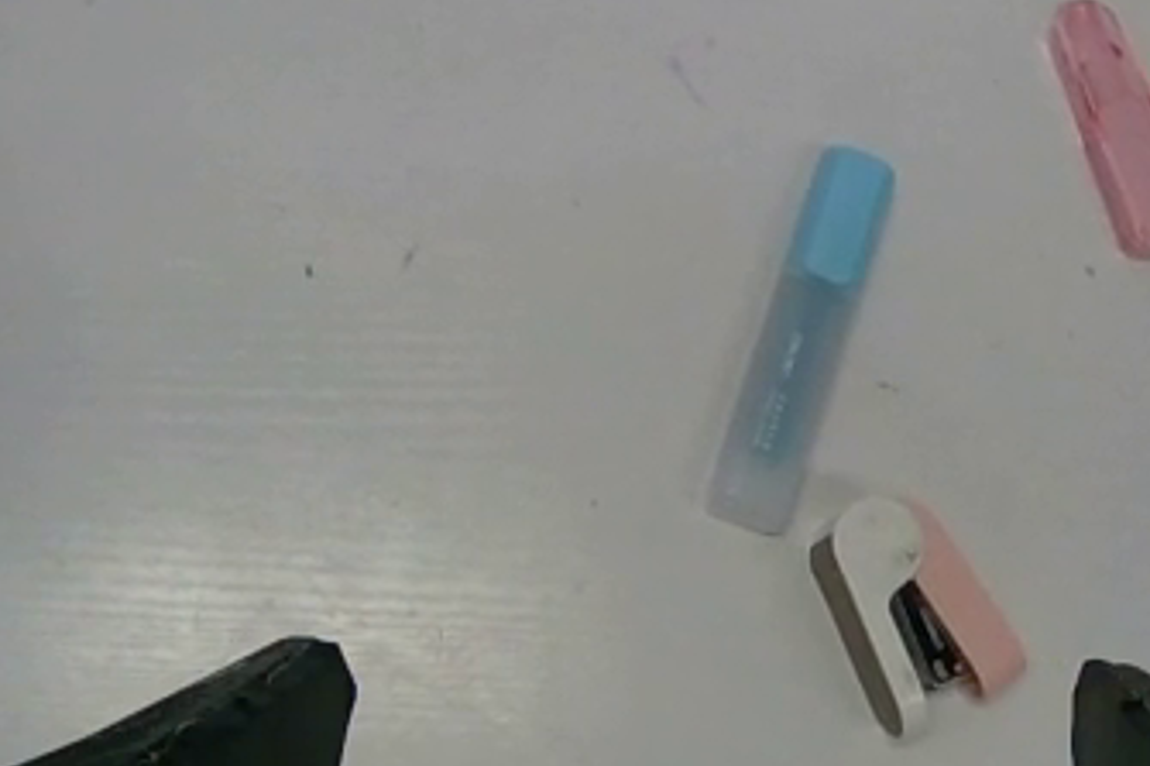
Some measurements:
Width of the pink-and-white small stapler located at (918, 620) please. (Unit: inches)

1.6

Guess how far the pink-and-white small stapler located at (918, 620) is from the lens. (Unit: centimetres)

36.9

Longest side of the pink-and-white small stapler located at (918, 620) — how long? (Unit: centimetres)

5.6

